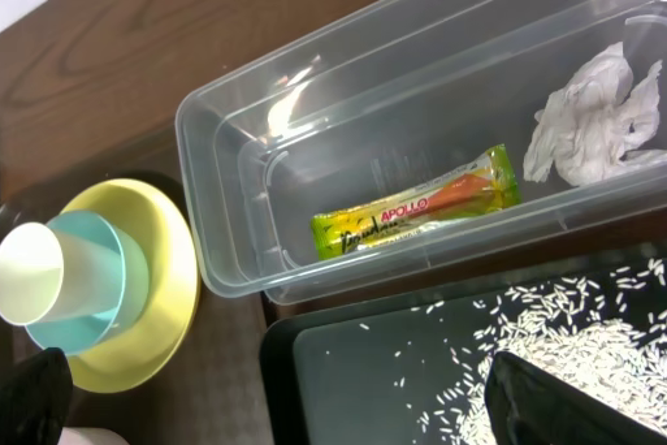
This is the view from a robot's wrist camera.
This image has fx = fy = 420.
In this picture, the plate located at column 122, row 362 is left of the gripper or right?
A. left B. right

A

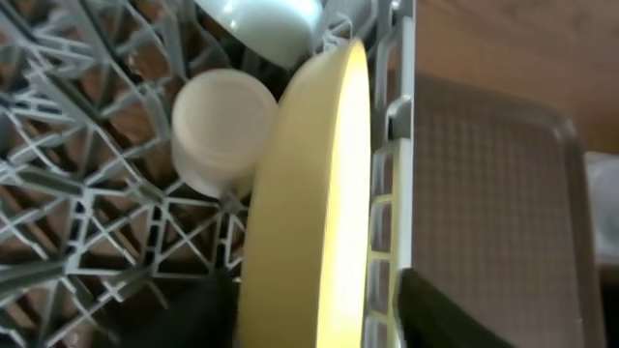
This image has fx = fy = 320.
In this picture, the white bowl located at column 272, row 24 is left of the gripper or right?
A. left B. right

A

